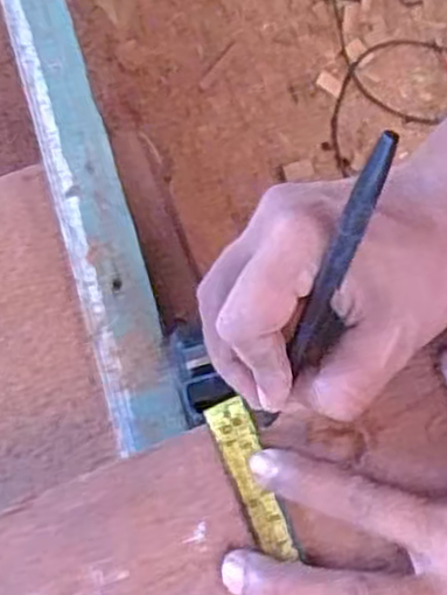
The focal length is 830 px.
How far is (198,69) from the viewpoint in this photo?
148.8 cm

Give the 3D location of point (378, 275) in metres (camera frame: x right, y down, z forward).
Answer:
(0.057, -0.009, 0.309)

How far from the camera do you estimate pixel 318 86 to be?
153.5cm

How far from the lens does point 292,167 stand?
1.479 m

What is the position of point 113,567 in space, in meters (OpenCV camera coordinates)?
(-0.044, 0.105, 0.355)

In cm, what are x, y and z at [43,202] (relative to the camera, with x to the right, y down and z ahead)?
(-10.9, -5.8, 49.6)

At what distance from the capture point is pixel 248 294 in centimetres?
30.8

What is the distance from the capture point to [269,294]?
1.006ft

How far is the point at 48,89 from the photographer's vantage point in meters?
0.491

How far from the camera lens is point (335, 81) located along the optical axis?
1.546 m

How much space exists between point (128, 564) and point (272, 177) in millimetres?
1155

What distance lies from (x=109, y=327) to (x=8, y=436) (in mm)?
80

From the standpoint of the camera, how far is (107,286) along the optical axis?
18.30 inches

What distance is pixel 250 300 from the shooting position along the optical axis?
308 millimetres
